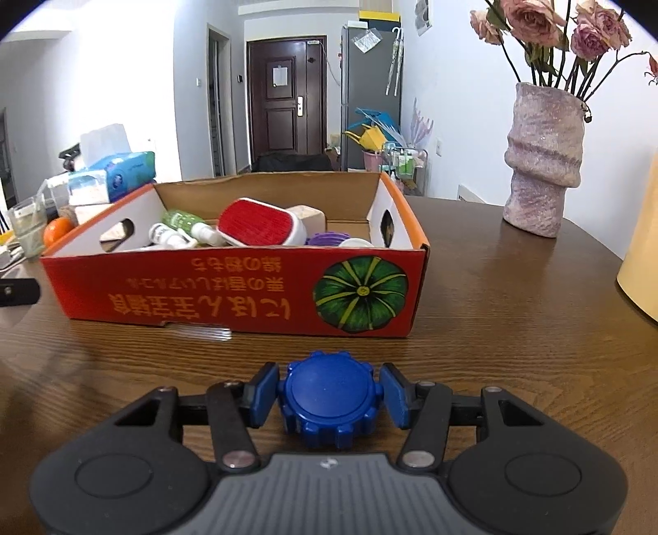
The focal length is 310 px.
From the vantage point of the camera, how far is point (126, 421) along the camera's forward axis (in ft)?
0.213

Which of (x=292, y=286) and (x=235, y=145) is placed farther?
(x=235, y=145)

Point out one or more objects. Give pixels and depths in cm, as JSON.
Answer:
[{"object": "wooden table", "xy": [514, 313], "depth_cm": 23.8}, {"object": "blue knob", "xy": [330, 401], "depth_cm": 12.3}, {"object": "red cardboard box", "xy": [230, 296], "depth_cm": 19.6}]

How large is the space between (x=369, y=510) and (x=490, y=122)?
132.4 centimetres

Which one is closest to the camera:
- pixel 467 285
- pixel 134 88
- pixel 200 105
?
pixel 467 285

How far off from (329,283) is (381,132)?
2504mm

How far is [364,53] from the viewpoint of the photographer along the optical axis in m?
2.133

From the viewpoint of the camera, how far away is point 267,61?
3.415 metres

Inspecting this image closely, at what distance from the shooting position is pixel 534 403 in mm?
159

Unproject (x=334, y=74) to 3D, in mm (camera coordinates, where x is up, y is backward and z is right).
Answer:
(3196, -3548, 57)

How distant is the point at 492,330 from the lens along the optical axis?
22.0cm

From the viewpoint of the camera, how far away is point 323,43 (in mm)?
3253

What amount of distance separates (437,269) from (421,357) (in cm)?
13.2

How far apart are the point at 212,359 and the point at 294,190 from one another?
0.254 m

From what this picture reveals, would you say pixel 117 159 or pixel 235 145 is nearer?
pixel 117 159

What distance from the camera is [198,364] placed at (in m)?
0.191

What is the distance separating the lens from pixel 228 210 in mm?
337

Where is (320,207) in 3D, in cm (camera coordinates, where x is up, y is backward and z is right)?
(11.6, -38.5, -1.3)
